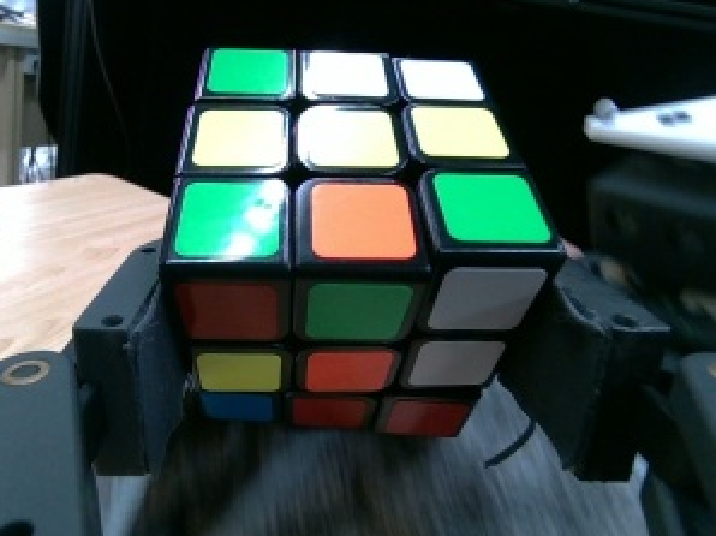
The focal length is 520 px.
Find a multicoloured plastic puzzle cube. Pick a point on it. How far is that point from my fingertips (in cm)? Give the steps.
Where the fingertips would meet: at (334, 273), depth ≈ 11.2 cm
Multicoloured plastic puzzle cube: at (364, 251), depth ≈ 7.9 cm
Ahead = object depth − fingertip depth = 7.9 − 11.2 = -3.3 cm
Right of the fingertips ≈ 0.2 cm
Down from the fingertips ≈ -0.4 cm
Total distance = √(ahead² + right² + down²) = √((-3.3)² + 0.2² + (-0.4)²) = 3.3 cm
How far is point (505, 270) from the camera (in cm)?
8.0
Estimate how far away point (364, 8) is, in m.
1.131
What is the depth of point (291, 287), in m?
0.081
